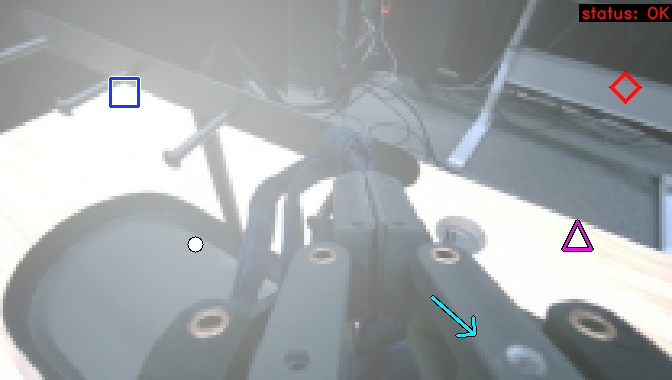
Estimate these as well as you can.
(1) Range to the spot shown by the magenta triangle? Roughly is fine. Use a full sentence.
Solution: In camera coordinates, the spot shown by the magenta triangle has a depth of 14 inches.
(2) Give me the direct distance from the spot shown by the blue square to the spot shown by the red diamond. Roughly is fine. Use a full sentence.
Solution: The actual distance between the spot shown by the blue square and the spot shown by the red diamond is close to 62 inches.
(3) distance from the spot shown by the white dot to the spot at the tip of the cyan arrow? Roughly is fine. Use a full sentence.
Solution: distance from the spot shown by the white dot to the spot at the tip of the cyan arrow is roughly 12 inches
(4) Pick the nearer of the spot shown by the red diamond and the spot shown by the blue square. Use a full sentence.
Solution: Between the spot shown by the red diamond and the spot shown by the blue square, the one more in the foreground is the spot shown by the blue square.
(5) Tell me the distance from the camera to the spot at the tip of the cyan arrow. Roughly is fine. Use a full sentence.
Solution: The spot at the tip of the cyan arrow lies at roughly 2 inches from the camera.
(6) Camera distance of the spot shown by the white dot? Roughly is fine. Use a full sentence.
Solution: From where the picture was taken, the spot shown by the white dot is about 13 inches away.
